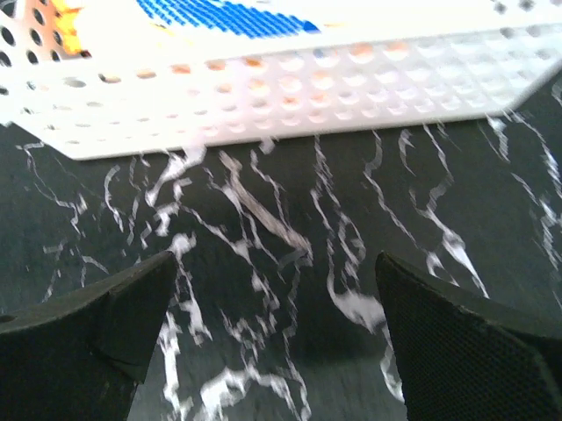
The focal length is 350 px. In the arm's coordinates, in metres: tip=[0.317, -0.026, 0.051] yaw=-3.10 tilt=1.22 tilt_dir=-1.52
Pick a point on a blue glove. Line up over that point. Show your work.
Blue glove: at (236, 16)
Where the gripper would land: (279, 275)
Offset right in the image ≈ -0.021 m
Offset up in the image ≈ 0.126 m
Image right, in the arm's axes = (cos(yaw), sin(yaw)) = (cos(-3.10), sin(-3.10)) = (-0.999, -0.042)
Image up, in the arm's axes = (-sin(yaw), cos(yaw)) = (0.042, -0.999)
Move = offset right × image right + offset up × image up = -0.021 × (-0.999, -0.042) + 0.126 × (0.042, -0.999) = (0.026, -0.125) m
New position = tip + move = (0.317, -0.026) + (0.026, -0.125) = (0.343, -0.151) m
Distance to move = √(0.026² + (-0.125)²) = 0.128 m
Lined up before moving (within 0.02 m)? 0.128 ≥ 0.02, so no
